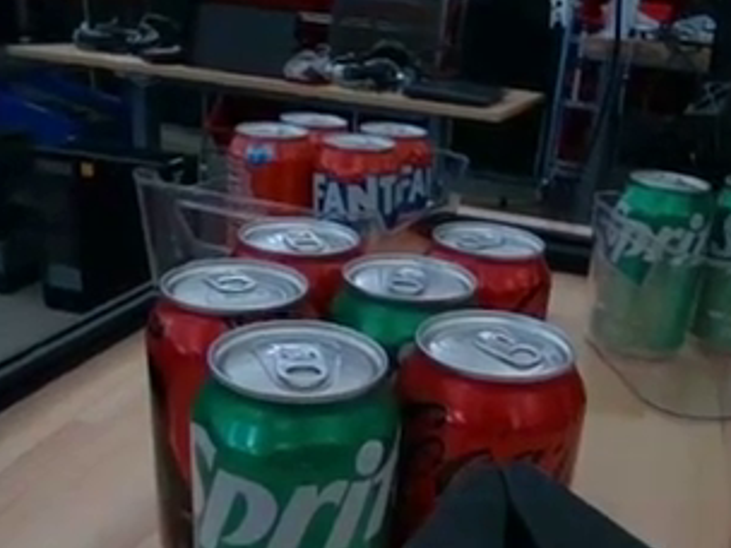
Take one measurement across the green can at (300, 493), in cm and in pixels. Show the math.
Actual size ~ 6.1 cm
Edge pixels: (193, 493), (393, 493)
Size in pixels = 393 - 193 = 200 px
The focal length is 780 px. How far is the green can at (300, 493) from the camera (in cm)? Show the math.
Distance from the camera = focal length * actual size / size in pixels = 780 * 6.1 / 200 = 23.8 cm
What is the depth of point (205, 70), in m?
2.874
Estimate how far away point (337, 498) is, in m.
0.229
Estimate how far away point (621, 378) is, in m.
0.541
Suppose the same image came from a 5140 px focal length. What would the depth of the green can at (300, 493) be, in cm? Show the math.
Distance from the camera = focal length * actual size / size in pixels = 5140 * 6.1 / 200 = 156.8 cm
